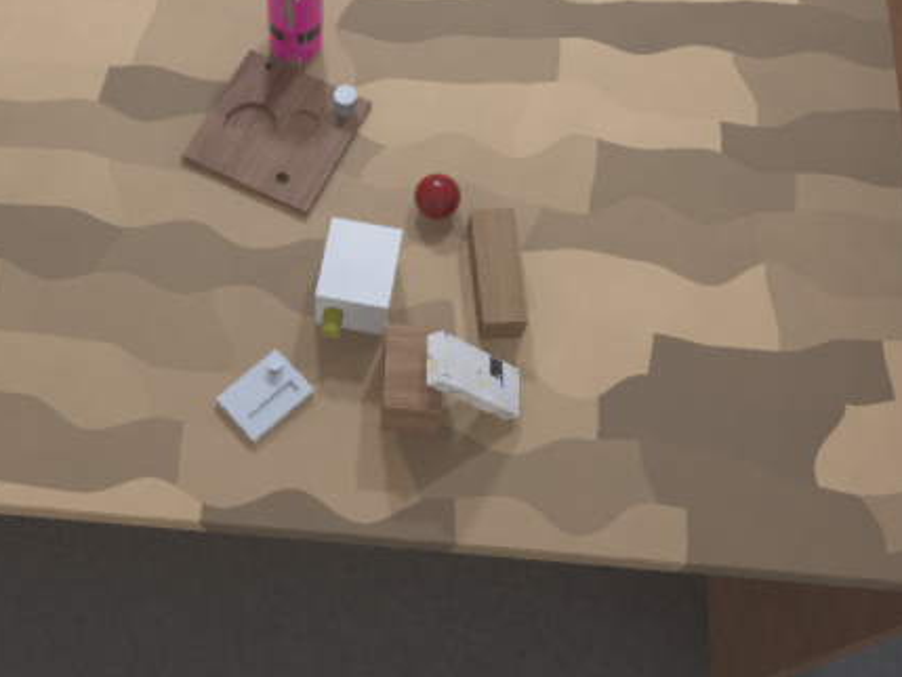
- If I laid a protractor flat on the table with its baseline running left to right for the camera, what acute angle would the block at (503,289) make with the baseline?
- approximately 85 degrees
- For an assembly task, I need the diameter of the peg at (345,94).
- approximately 21 mm
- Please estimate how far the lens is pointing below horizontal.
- approximately 68 degrees
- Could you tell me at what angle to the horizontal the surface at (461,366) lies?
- approximately 47 degrees
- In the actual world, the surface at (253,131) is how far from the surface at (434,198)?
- approximately 192 mm
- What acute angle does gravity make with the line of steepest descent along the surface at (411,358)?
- approximately 90 degrees
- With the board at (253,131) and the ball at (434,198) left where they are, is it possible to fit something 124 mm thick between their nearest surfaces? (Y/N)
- N
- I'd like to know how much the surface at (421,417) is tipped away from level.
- approximately 88 degrees
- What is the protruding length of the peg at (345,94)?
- approximately 22 mm
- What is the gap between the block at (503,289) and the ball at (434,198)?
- approximately 14 mm
